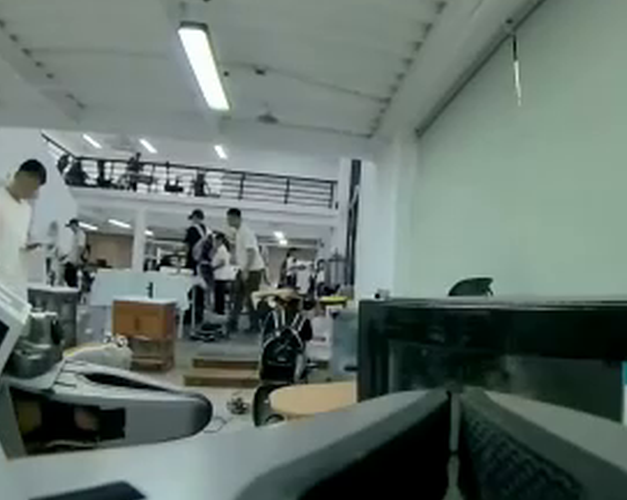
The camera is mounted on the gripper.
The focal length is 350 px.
- camera range to the spot at pixel x=306, y=130 (cm): 415
- true distance the spot at pixel x=322, y=225 to the spot at pixel x=389, y=255 (cm): 187
- camera depth of the spot at pixel x=389, y=255 (cm): 330
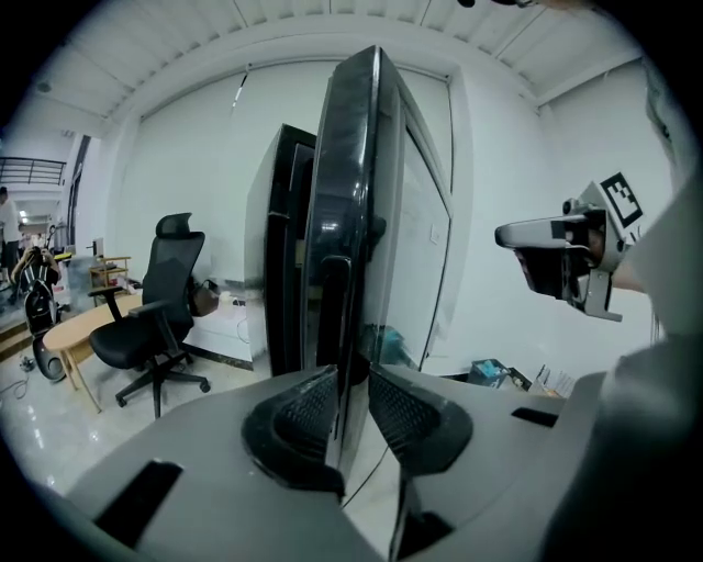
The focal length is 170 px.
- camera range to the spot at pixel x=227, y=165 (cm): 91
- true distance the spot at pixel x=227, y=235 to the spot at pixel x=467, y=344 (cm): 187
- camera depth of the spot at pixel x=467, y=344 (cm): 98
